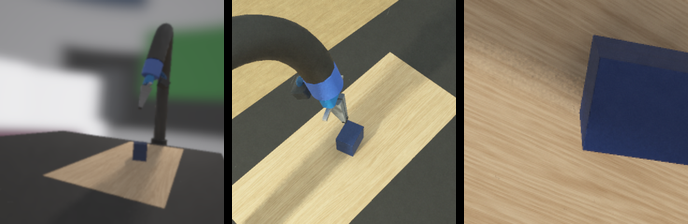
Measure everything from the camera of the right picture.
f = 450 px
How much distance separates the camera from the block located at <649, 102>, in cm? Somewhere near 21.3 centimeters.
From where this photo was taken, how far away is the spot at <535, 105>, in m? I'd say 0.272 meters.
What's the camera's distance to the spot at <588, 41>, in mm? Maybe 260 millimeters.
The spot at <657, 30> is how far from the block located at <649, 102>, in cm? The distance is about 6.2 centimeters.
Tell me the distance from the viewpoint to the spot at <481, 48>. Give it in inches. Looks like 10.2 inches.
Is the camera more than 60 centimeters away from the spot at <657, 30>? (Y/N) N
